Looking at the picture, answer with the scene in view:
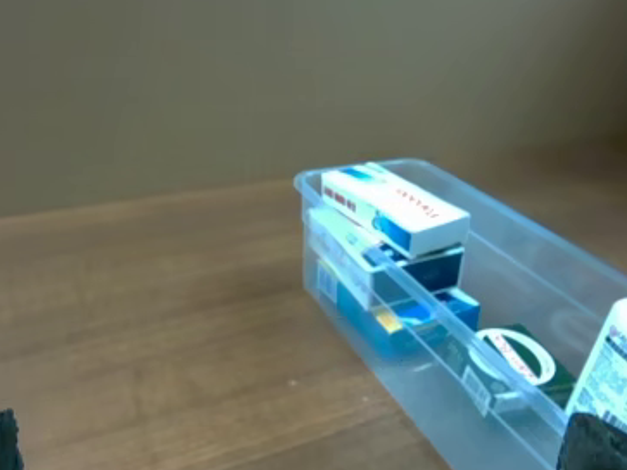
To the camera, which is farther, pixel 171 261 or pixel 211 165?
pixel 211 165

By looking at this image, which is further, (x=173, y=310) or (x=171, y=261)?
(x=171, y=261)

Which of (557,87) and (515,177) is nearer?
(515,177)

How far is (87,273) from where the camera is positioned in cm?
48.9

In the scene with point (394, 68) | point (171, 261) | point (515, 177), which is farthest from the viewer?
point (515, 177)

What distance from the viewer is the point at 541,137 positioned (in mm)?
865

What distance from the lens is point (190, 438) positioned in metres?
0.338

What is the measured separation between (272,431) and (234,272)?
0.617 feet

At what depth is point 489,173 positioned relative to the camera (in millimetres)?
756

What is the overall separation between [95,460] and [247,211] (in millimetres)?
339

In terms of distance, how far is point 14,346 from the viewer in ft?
1.310

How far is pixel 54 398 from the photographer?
358 mm

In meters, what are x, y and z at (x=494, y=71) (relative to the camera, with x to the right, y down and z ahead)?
(0.243, -0.219, 0.763)

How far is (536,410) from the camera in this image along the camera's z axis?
247 mm

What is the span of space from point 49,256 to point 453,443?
38.6 centimetres

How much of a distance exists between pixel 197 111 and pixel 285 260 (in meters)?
0.202

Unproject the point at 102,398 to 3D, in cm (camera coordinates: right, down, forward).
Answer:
(-13.8, 10.7, 36.1)

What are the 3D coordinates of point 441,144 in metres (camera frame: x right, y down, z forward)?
(0.176, -0.125, 0.784)

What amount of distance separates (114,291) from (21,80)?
22.5 cm

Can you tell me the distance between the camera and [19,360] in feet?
1.270

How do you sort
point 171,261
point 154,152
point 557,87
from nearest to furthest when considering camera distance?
point 171,261
point 154,152
point 557,87

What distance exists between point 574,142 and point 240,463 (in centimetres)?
77.7

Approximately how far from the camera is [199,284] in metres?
0.484
